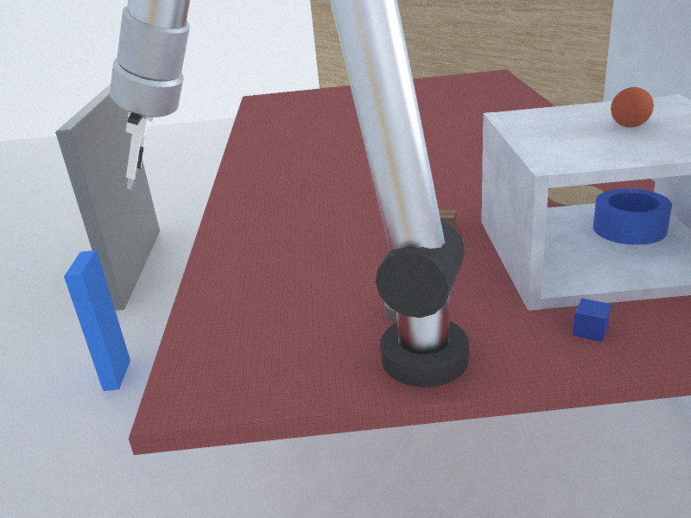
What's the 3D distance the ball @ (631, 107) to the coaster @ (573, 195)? ~32.7 cm.
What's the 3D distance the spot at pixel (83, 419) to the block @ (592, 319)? ~182.9 cm.
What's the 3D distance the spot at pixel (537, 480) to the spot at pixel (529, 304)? ~104.4 cm.
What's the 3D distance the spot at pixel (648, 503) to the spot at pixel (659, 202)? ~100.0 cm.
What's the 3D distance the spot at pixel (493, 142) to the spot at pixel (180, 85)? ~49.5 cm.
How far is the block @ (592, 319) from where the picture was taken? ~81.5 cm.
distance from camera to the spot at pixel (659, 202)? ~101.7 cm.
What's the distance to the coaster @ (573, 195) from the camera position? ~121.3 cm.
